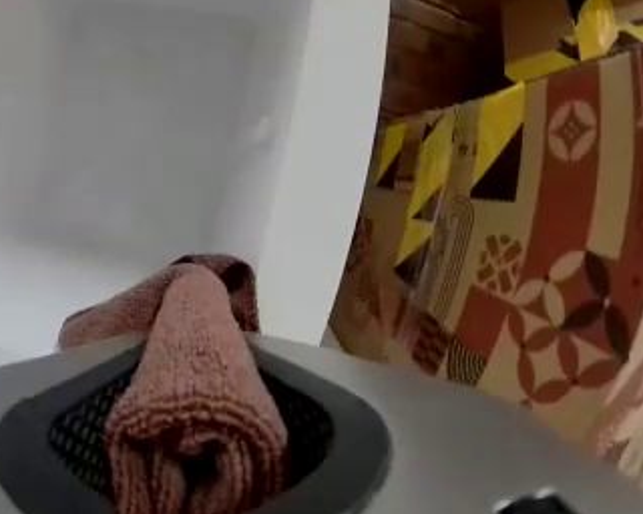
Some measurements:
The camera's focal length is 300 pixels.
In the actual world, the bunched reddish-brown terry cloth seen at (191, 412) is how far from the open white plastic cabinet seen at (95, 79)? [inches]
12.1 inches.
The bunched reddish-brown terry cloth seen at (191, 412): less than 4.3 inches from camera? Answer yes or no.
Yes.
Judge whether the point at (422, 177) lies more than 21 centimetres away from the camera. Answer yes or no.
Yes.
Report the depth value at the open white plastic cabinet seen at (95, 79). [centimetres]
19.9 centimetres.
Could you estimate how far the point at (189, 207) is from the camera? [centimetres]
26.8 centimetres.
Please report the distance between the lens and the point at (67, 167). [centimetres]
21.3 centimetres.
